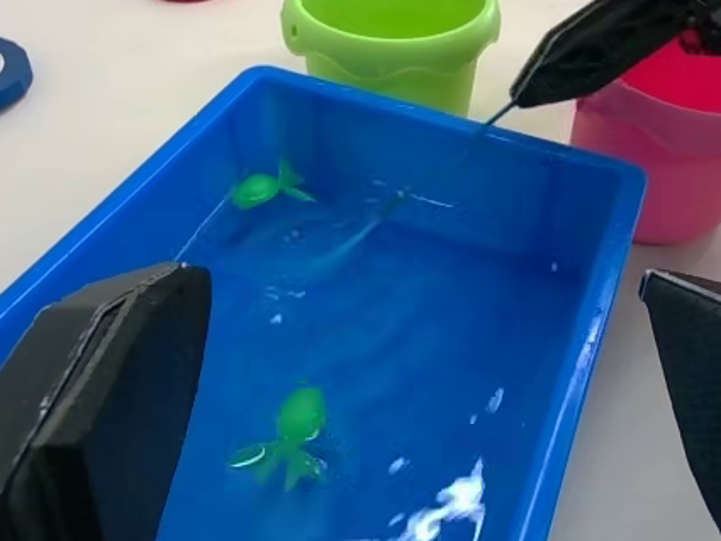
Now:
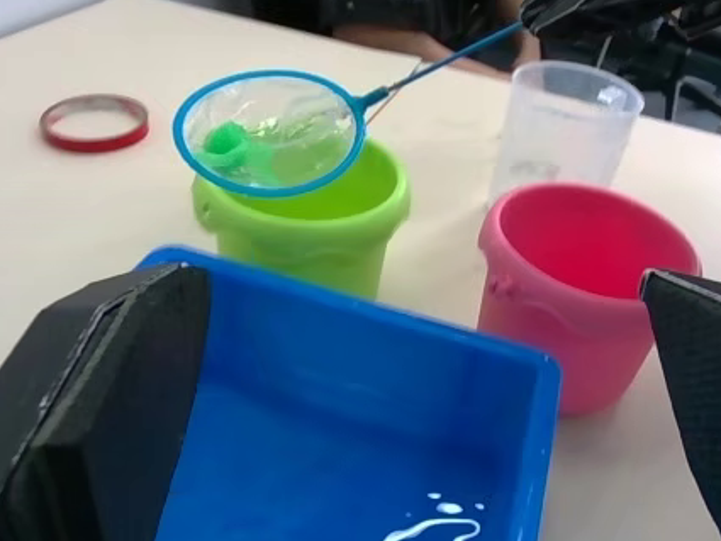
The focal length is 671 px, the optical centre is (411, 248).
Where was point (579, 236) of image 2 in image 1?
[683, 62]
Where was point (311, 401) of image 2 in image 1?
[398, 219]
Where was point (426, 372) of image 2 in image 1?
[510, 186]
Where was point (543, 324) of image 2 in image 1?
[635, 142]
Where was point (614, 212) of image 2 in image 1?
out of view
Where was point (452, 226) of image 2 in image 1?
hidden
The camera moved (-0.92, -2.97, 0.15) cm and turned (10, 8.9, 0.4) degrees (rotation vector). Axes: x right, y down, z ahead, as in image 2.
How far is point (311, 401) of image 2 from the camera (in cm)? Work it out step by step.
Match in image 1: (398, 219)
Lens distortion: small
Without the rotation = (398, 219) rotated by (-10, -8.9, -0.4) degrees = (292, 338)
Disparity in y = 338 - 401 = -63 px
Pixels from centre = 338 - 248 = 90 px
Depth = (focal length * move down - pixels from centre * move ahead) / disparity = (671 * (-2.97) - 90 * 0.15) / (-63) = (-1992.87 - 13.5) / (-63) = -2006.37 / (-63) = 31.8 cm
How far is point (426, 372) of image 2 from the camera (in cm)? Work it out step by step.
Match in image 1: (510, 186)
Lens distortion: small
Without the rotation = (510, 186) rotated by (-10, -8.9, -0.4) degrees = (405, 303)
Disparity in y = 303 - 372 = -69 px
Pixels from centre = 303 - 248 = 55 px
Depth = (focal length * move down - pixels from centre * move ahead) / disparity = (671 * (-2.97) - 55 * 0.15) / (-69) = (-1992.87 - 8.25) / (-69) = -2001.12 / (-69) = 29.0 cm
